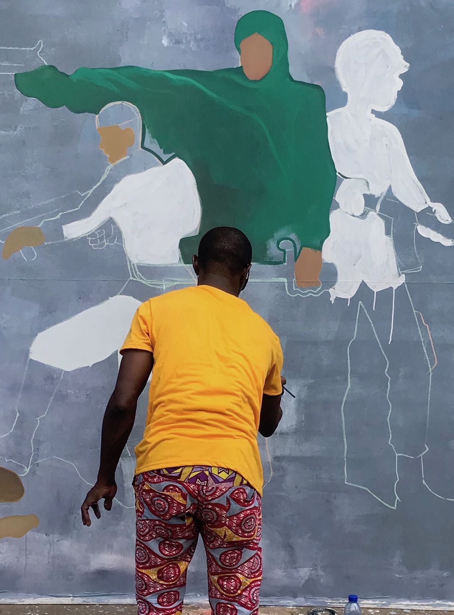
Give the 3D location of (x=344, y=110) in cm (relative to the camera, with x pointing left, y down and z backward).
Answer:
(-59, -98, -497)

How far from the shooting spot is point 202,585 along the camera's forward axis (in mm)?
4958

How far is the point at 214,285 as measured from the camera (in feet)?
11.9

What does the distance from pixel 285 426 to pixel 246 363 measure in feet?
5.15

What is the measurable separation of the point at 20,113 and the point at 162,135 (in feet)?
2.38

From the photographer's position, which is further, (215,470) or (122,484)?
(122,484)

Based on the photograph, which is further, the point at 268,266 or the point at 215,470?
the point at 268,266

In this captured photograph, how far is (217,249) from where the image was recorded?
3.62m

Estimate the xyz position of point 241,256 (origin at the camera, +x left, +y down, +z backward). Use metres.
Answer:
(-0.05, -0.19, -3.65)

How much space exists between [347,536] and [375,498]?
25 cm

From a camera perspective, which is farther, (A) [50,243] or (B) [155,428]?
(A) [50,243]

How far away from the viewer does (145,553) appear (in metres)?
3.39

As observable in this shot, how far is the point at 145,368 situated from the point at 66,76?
208cm

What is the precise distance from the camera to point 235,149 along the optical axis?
16.3 feet

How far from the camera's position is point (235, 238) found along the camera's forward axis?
365cm

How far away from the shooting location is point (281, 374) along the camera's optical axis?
4.21 m

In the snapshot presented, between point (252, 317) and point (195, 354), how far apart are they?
32 centimetres

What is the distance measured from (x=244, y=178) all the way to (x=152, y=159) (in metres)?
0.47

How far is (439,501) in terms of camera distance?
498 cm

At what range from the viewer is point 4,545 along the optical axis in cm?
492

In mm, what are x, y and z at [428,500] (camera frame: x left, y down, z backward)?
(-1050, 1009, -4977)
